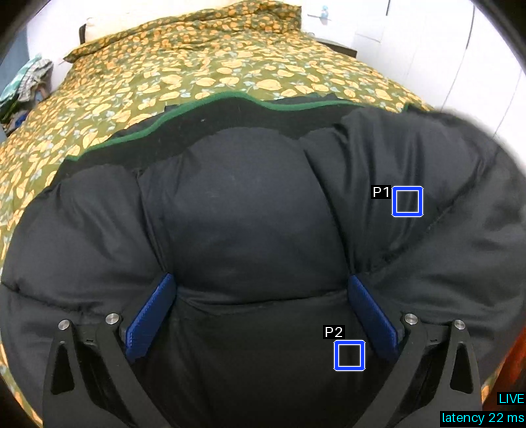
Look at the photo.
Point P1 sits 9.7 cm from the camera.
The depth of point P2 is 7.7 cm.
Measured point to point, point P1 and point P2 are 9.2 cm apart.
